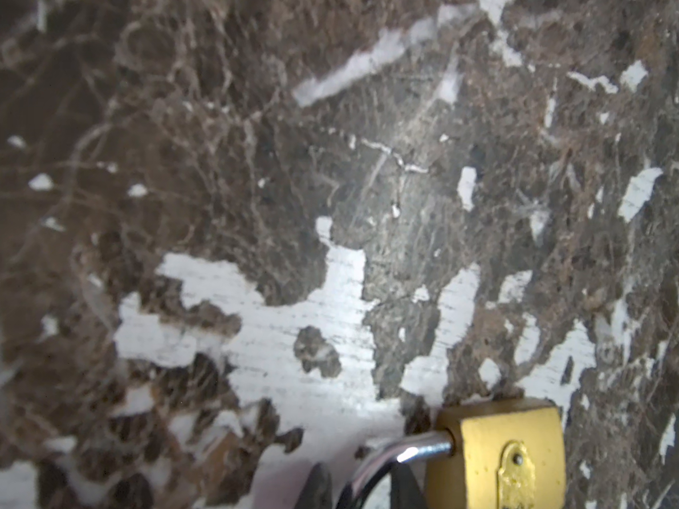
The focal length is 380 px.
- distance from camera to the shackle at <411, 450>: 10 cm
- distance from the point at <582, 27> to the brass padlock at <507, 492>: 13 cm
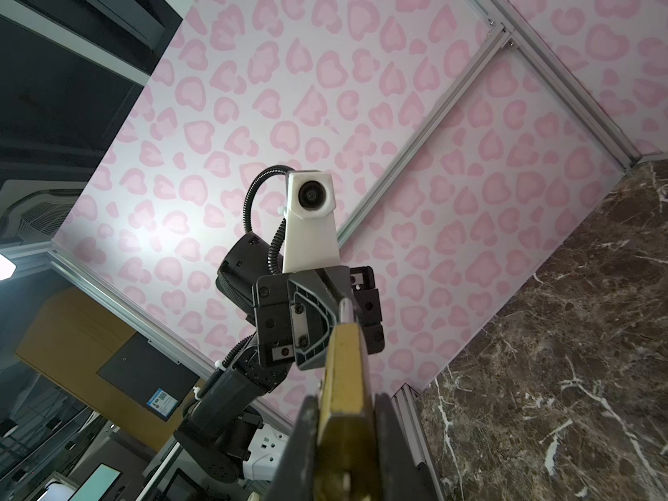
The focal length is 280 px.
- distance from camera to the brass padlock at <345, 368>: 8 cm
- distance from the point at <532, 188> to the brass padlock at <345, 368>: 76 cm
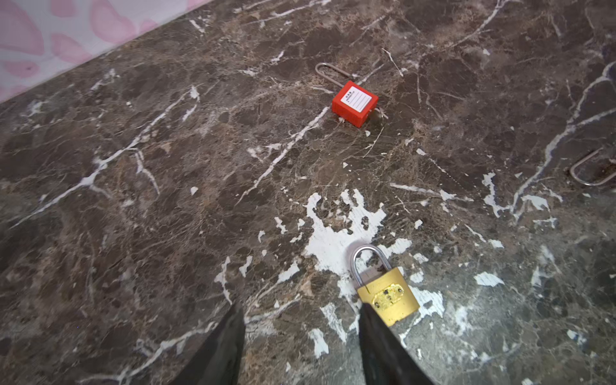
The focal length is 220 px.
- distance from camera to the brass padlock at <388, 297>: 21 cm
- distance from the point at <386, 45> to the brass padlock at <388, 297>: 33 cm
